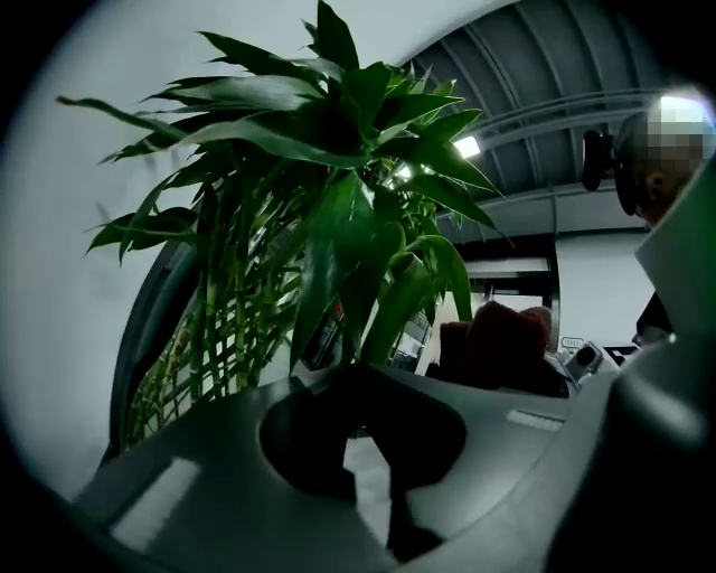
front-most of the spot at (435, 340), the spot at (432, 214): The spot at (432, 214)
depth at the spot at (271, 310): 25 cm
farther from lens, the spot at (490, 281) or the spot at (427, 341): The spot at (427, 341)
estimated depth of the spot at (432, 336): 275 cm
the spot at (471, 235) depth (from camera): 205 cm
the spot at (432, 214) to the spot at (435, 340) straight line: 297 cm
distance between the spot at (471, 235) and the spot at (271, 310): 260 cm
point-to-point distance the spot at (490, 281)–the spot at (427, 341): 140 cm
